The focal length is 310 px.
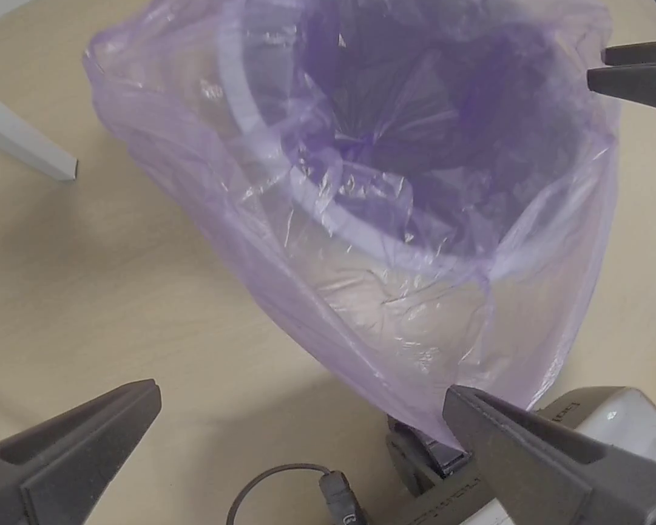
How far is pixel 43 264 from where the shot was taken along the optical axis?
278 mm

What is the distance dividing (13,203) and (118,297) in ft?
0.620

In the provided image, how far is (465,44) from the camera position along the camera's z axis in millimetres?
199

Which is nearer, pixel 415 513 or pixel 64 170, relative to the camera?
pixel 415 513

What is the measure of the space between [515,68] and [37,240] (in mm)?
500

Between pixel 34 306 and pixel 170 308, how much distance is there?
0.561 feet

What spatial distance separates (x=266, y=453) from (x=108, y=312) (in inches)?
9.55

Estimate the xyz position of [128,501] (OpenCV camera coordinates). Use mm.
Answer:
(-238, 304, 291)

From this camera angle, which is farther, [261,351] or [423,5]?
[261,351]

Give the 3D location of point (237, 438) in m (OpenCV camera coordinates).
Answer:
(-0.100, 0.205, 0.329)

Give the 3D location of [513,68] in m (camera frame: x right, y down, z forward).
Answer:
(0.142, -0.140, 0.191)

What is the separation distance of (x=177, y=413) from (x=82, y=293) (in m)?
0.173

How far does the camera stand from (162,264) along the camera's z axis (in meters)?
0.316

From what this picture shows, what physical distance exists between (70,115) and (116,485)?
1.533 ft

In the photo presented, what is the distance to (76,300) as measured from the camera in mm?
288

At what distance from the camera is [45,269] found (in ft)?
0.914

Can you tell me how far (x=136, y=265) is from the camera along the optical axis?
0.308 m

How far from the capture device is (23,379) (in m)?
0.263

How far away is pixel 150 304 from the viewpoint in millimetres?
311

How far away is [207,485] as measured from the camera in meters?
0.318

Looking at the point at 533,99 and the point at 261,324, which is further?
the point at 261,324
